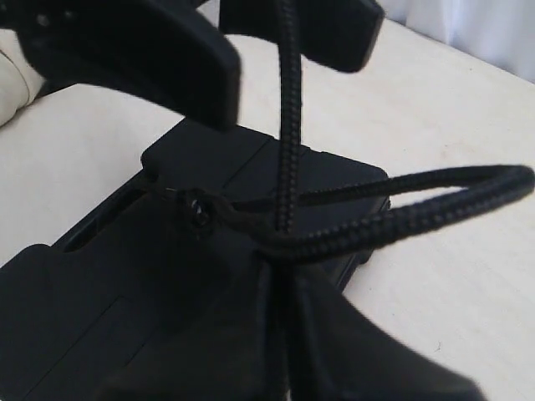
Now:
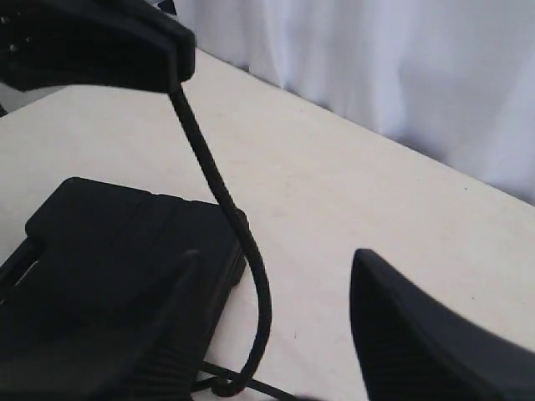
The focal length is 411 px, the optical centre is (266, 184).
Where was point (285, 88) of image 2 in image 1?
[451, 44]
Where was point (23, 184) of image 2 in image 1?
[152, 121]
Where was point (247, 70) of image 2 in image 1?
[404, 23]
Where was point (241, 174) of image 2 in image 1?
[383, 136]
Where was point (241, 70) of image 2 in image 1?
[395, 23]
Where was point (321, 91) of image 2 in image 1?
[502, 50]
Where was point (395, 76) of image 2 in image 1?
out of view
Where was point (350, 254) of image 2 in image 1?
[531, 253]
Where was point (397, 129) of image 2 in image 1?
out of view
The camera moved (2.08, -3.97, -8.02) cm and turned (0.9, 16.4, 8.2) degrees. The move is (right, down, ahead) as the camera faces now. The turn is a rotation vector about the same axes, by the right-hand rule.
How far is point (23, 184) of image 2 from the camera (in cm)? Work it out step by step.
Match in image 1: (152, 121)
Lens distortion: small
With the camera's turn undone = (152, 121) rotated by (-0.9, -16.4, -8.2) degrees = (2, 148)
Disparity in y = 148 - 184 = -36 px
Pixels from centre = 148 - 184 = -36 px
Depth = (focal length * move down - pixels from centre * move ahead) / disparity = (411 * (-3.97) - (-36) * (-8.02)) / (-36) = (-1631.67 - 288.72) / (-36) = -1920.39 / (-36) = 53.3 cm
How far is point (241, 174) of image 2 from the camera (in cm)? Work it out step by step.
Match in image 1: (383, 136)
Lens distortion: small
With the camera's turn undone = (383, 136) rotated by (-0.9, -16.4, -8.2) degrees = (255, 137)
Disparity in y = 137 - 174 = -37 px
Pixels from centre = 137 - 184 = -47 px
Depth = (focal length * move down - pixels from centre * move ahead) / disparity = (411 * (-3.97) - (-47) * (-8.02)) / (-37) = (-1631.67 - 376.94) / (-37) = -2008.61 / (-37) = 54.3 cm
